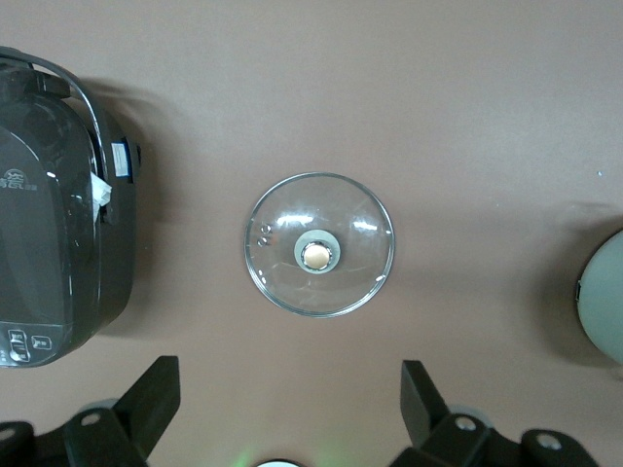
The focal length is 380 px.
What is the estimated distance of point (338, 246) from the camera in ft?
1.921

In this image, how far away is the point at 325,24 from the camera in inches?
21.56

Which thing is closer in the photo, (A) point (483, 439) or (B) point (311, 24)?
(A) point (483, 439)

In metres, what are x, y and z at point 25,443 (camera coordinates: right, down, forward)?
(-0.074, 0.053, 0.096)

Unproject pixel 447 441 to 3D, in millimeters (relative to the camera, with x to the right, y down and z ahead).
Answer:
(35, 53, 98)

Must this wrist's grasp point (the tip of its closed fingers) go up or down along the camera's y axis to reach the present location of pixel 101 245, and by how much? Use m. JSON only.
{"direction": "up", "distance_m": 0.052}

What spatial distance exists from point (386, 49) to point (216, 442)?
0.736 metres

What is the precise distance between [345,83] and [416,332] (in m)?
0.421

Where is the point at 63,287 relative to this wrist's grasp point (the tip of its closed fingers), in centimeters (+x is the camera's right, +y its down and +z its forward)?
(-28.5, -0.4, 27.6)

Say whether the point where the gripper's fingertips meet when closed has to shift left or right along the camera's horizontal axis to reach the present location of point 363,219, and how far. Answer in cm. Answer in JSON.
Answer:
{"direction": "right", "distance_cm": 8.9}

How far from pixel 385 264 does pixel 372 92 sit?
0.879ft

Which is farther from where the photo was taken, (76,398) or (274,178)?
(76,398)

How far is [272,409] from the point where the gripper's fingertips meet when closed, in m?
0.578

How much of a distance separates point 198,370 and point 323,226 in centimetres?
34.3

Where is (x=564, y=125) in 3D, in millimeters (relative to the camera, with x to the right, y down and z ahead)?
(379, -171, 567)

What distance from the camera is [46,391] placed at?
2.247 ft

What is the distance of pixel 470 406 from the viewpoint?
0.669 metres

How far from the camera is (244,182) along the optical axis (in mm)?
598

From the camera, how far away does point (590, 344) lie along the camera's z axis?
637 mm

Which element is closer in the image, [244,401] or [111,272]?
[111,272]

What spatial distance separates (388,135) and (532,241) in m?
0.290

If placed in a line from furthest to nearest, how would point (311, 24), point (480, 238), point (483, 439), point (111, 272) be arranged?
point (480, 238), point (311, 24), point (111, 272), point (483, 439)

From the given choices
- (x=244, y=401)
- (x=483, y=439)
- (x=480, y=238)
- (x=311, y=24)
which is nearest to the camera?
(x=483, y=439)

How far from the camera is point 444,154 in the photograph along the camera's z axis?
58.1 cm

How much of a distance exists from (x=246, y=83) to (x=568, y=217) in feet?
1.787

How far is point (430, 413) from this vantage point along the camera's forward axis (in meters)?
0.115

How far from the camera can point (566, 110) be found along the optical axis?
56.3cm
